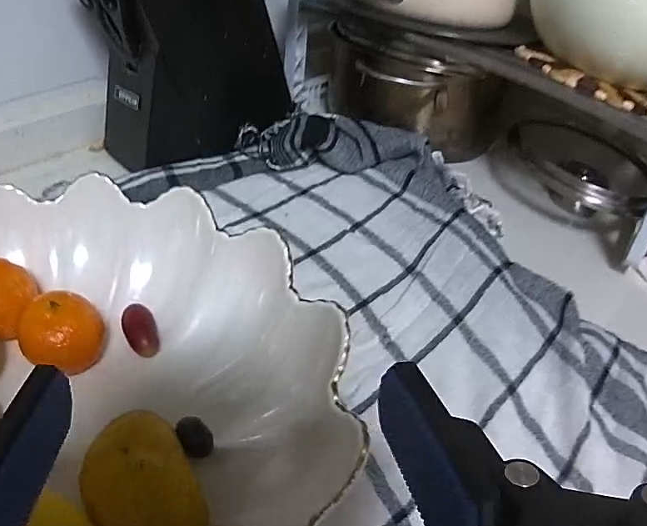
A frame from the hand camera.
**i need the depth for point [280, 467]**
roughly 8.1 inches

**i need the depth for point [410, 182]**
roughly 17.1 inches

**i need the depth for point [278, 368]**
roughly 9.5 inches

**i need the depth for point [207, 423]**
roughly 9.5 inches

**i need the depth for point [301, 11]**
roughly 18.9 inches

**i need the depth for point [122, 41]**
roughly 13.8 inches

